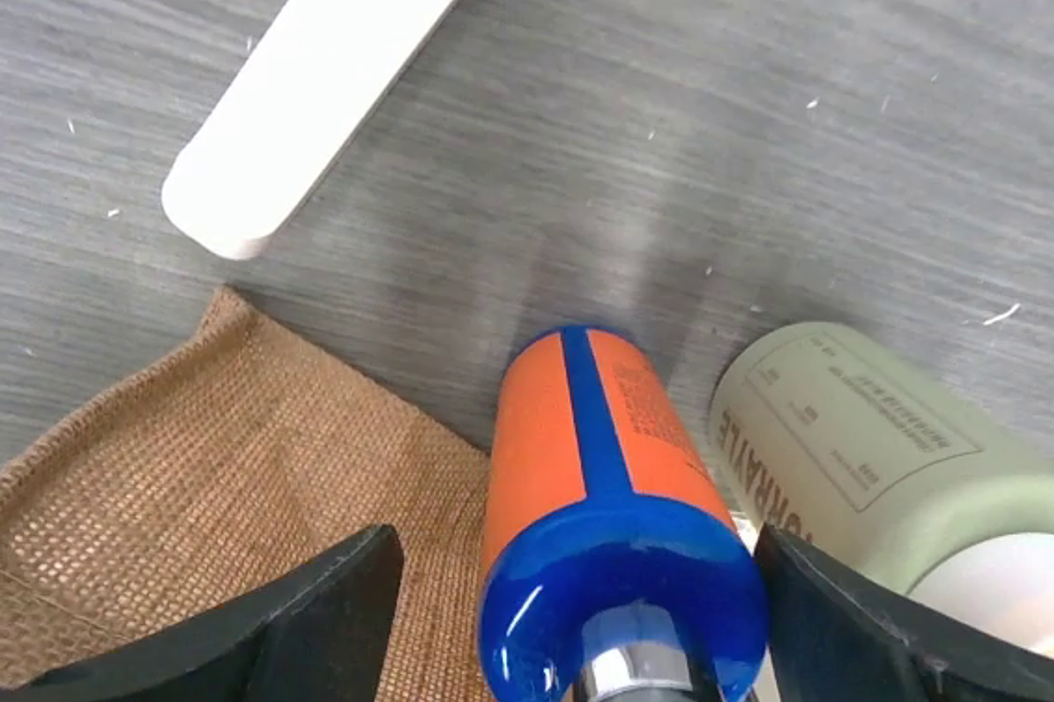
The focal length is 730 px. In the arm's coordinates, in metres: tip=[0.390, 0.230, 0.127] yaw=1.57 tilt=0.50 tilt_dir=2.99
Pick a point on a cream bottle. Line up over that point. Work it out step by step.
Cream bottle: pixel (876, 447)
Going straight down, the gripper lands at: (575, 540)
Offset right in the image ≈ 0.070 m
Offset up in the image ≈ 0.011 m
Image right, in the arm's axes = (cos(yaw), sin(yaw)) = (cos(1.57), sin(1.57)) = (0.001, 1.000)
Image up, in the arm's axes = (-sin(yaw), cos(yaw)) = (-1.000, 0.001)
Move = offset right * image right + offset up * image up = 0.070 * (0.001, 1.000) + 0.011 * (-1.000, 0.001) = (-0.011, 0.070) m
Target = tip + move = (0.390, 0.230) + (-0.011, 0.070) = (0.379, 0.300) m
Length of the move = sqrt((-0.011)^2 + 0.070^2) = 0.071 m
Lined up before the move (within 0.02 m)? 0.071 >= 0.02, so no
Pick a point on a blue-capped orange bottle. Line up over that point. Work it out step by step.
Blue-capped orange bottle: pixel (615, 559)
Going straight down, the gripper lands at: (575, 540)
Offset right in the image ≈ 0.005 m
Offset up in the image ≈ 0.010 m (as if seen from straight overhead; perspective puts the point's pixel below the landing spot)
Image right, in the arm's axes = (cos(yaw), sin(yaw)) = (cos(1.57), sin(1.57)) = (0.001, 1.000)
Image up, in the arm's axes = (-sin(yaw), cos(yaw)) = (-1.000, 0.001)
Move = offset right * image right + offset up * image up = 0.005 * (0.001, 1.000) + 0.010 * (-1.000, 0.001) = (-0.010, 0.005) m
Target = tip + move = (0.390, 0.230) + (-0.010, 0.005) = (0.380, 0.235) m
Length of the move = sqrt((-0.010)^2 + 0.005^2) = 0.011 m
Lined up before the move (within 0.02 m)? 0.011 < 0.02, so yes
